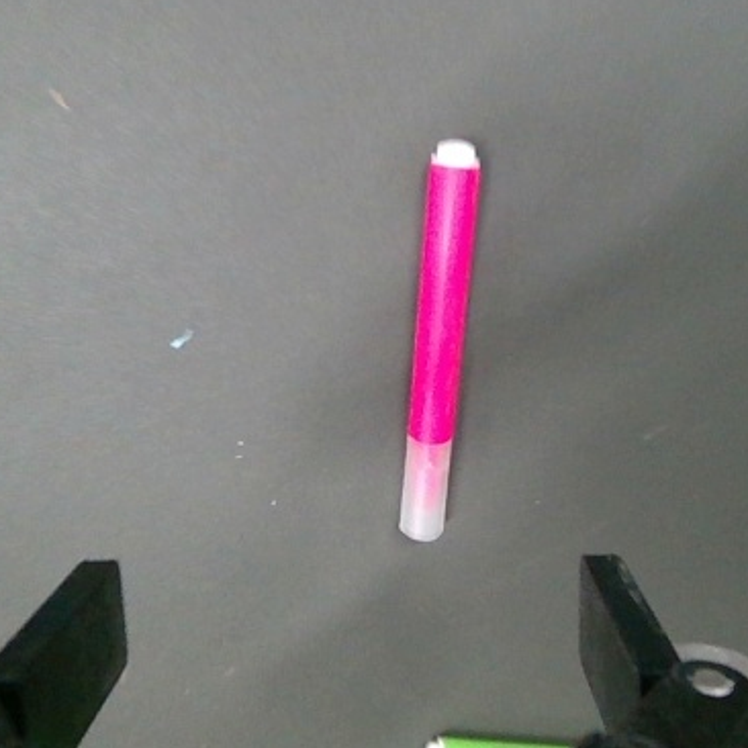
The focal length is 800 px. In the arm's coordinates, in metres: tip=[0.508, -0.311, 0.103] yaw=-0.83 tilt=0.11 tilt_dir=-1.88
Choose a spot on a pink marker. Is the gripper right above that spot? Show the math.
Pink marker: at (454, 168)
Spot straight below the gripper: (356, 428)
Error right in the picture ≈ 0.035 m
Error up in the picture ≈ 0.089 m
Picture right, in the arm's axes = (cos(yaw), sin(yaw)) = (cos(-0.83), sin(-0.83)) = (0.675, -0.738)
Picture up, in the arm's axes = (-sin(yaw), cos(yaw)) = (0.738, 0.675)
Move = error right * picture right + error up * picture up = 0.035 * (0.675, -0.738) + 0.089 * (0.738, 0.675) = (0.089, 0.034) m
Goal = tip + move = (0.508, -0.311) + (0.089, 0.034) = (0.597, -0.277) m
Distance to move = sqrt(0.089^2 + 0.034^2) = 0.095 m
Lined up (within 0.02 m)? 0.095 >= 0.02, so no
